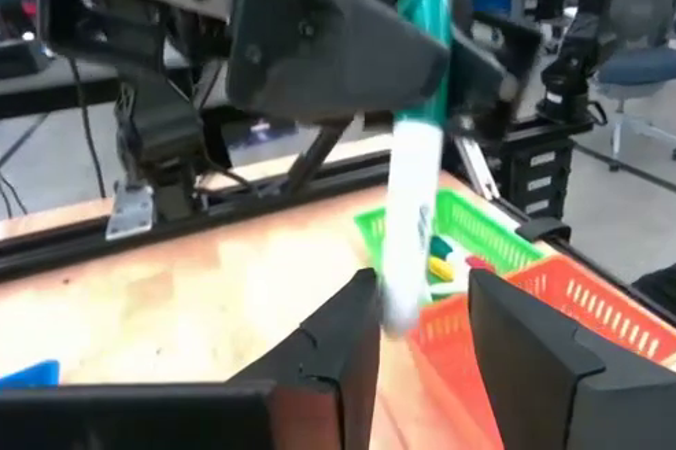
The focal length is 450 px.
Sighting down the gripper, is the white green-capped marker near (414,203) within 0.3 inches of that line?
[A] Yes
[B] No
B

